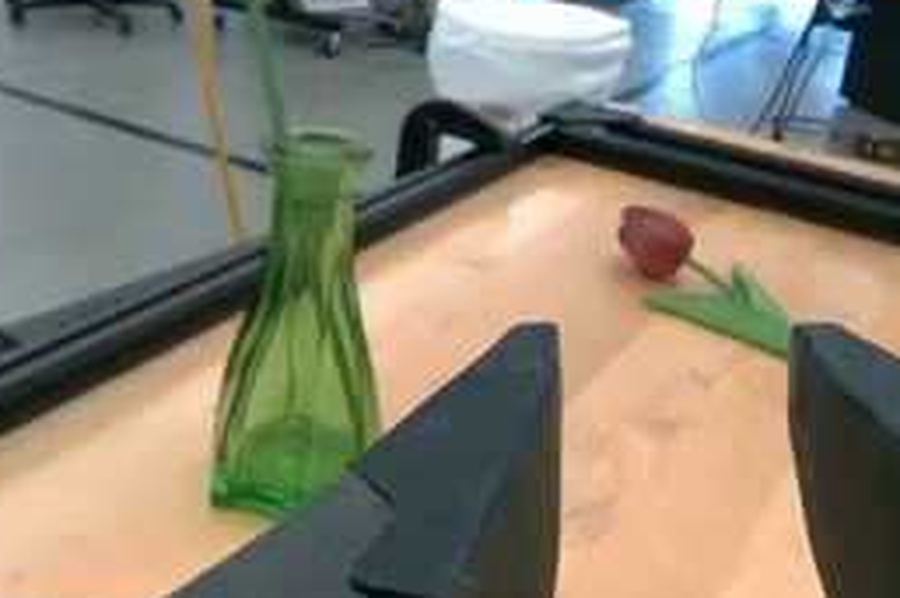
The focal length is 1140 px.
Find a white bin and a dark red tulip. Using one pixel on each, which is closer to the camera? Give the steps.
White bin: at (530, 50), depth ≈ 265.1 cm
Dark red tulip: at (653, 236), depth ≈ 62.7 cm
Compare the depths: 62.7 < 265.1
Closer: dark red tulip
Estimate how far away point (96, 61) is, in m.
4.21
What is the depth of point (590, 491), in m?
0.43
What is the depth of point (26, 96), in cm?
376.8
